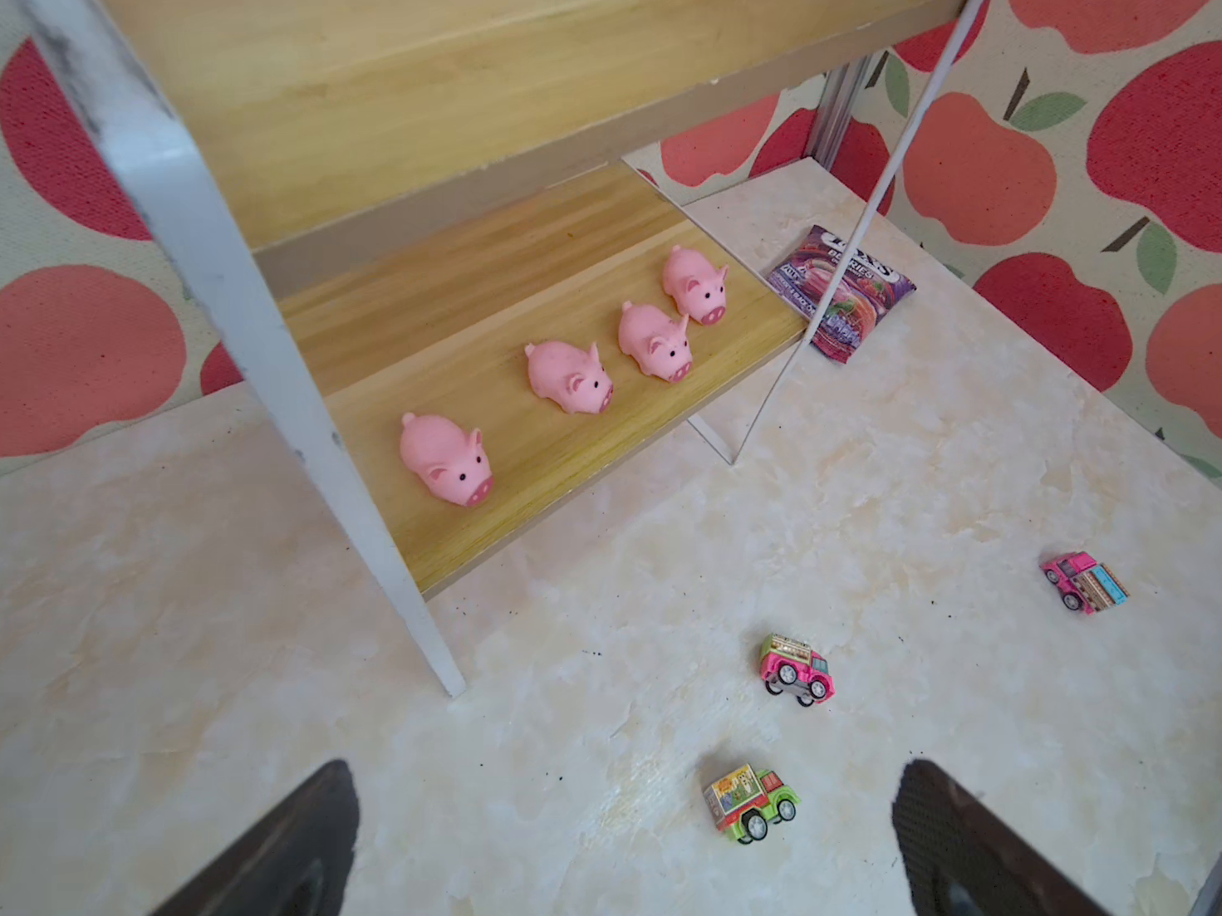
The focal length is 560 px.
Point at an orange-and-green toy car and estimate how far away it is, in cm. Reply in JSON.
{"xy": [750, 800], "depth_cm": 34.4}
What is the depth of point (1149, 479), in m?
0.541
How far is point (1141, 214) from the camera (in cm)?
55.7
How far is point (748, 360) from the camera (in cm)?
34.6
